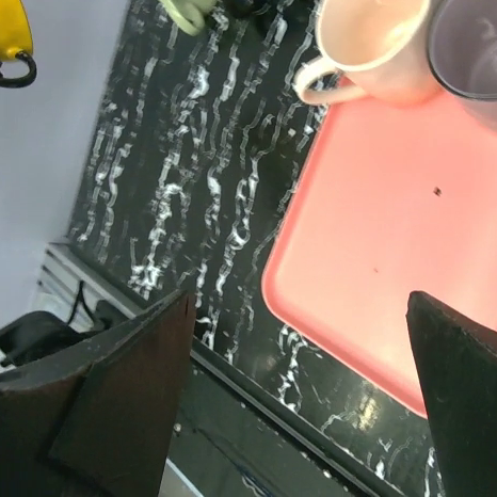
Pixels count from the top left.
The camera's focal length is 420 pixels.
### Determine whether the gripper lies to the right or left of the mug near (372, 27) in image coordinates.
Left

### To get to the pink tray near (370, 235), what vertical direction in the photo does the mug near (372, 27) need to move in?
Down

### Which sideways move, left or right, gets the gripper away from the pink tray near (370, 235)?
Left

